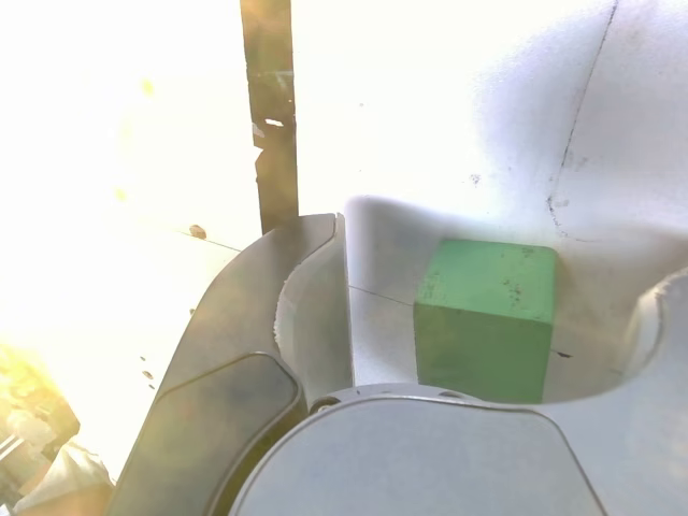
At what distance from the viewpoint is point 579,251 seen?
5.50 inches

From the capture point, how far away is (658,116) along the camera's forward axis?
0.112 meters

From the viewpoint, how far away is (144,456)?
0.062 metres

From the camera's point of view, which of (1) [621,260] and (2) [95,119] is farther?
(2) [95,119]

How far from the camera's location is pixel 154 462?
0.061 m

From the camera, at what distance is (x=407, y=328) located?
7.53 inches

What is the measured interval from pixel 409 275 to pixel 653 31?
0.352ft

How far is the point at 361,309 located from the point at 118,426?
377 millimetres

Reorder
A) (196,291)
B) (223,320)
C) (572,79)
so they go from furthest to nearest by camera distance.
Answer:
(196,291) > (572,79) > (223,320)

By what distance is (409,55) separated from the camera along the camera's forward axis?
129 millimetres

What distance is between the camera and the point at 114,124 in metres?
0.197

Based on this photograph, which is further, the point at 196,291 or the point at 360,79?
the point at 196,291

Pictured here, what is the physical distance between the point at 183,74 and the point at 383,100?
3.32 inches

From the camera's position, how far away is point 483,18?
116 mm

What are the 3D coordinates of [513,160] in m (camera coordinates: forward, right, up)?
(0.133, 0.055, 0.031)

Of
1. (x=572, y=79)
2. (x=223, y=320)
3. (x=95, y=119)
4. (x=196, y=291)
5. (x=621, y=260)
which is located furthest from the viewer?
(x=196, y=291)

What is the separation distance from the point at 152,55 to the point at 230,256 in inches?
3.77

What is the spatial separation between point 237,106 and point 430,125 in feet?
0.252

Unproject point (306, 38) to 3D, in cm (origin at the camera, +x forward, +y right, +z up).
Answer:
(13.9, -1.1, 7.3)

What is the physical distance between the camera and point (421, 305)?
13.0 cm

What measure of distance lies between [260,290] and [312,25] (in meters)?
0.096

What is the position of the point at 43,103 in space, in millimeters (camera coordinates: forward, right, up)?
(210, -151, 78)

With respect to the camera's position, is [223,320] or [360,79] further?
[360,79]
